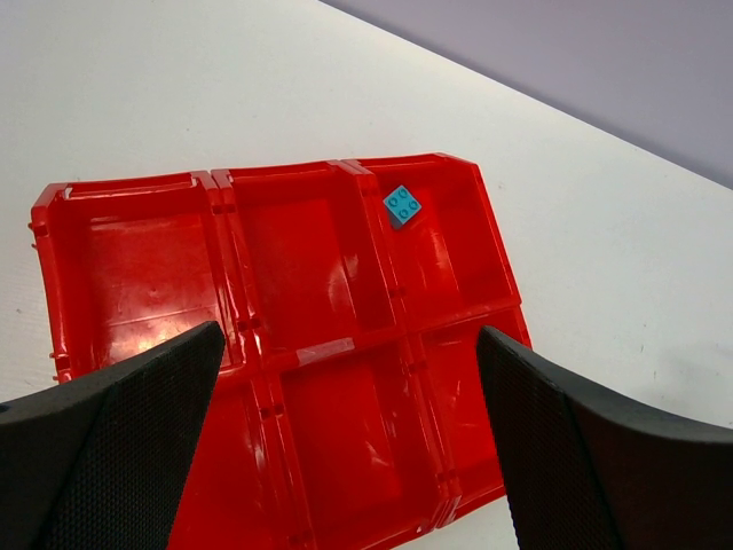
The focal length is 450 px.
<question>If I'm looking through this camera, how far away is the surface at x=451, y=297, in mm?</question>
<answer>roughly 473 mm</answer>
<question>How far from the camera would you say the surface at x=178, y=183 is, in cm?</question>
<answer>roughly 36.3 cm</answer>
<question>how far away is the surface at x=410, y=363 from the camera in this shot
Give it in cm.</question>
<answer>roughly 36.3 cm</answer>
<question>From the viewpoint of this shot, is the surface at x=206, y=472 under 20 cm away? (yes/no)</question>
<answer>no</answer>
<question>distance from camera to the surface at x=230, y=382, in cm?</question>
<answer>roughly 30.9 cm</answer>
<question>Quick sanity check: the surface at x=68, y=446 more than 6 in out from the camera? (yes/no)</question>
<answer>no</answer>
